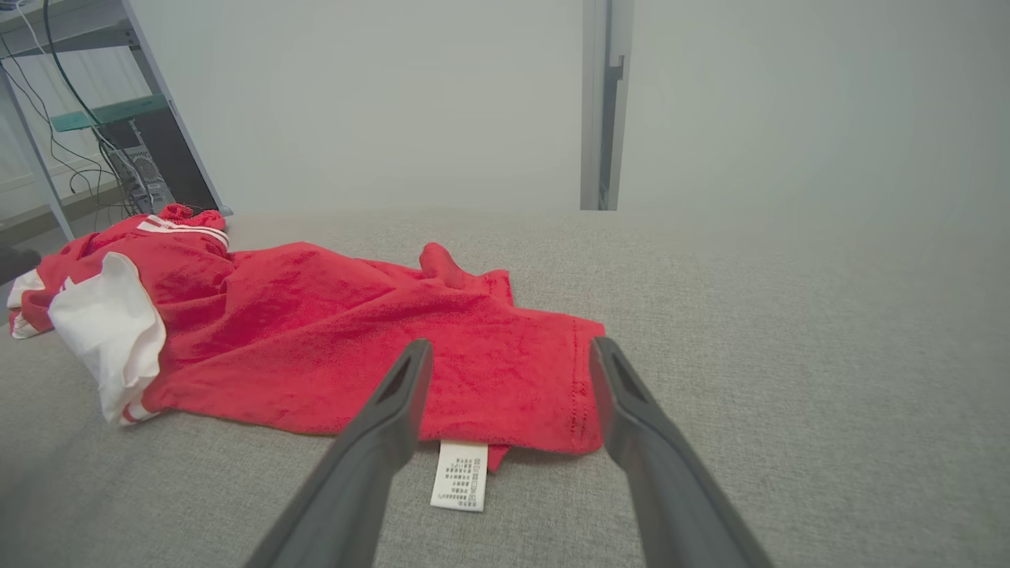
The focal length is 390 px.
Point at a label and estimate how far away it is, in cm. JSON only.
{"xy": [459, 475], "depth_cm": 17.3}
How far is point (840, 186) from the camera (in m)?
0.59
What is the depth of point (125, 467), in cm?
20.6
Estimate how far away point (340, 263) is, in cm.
26.7
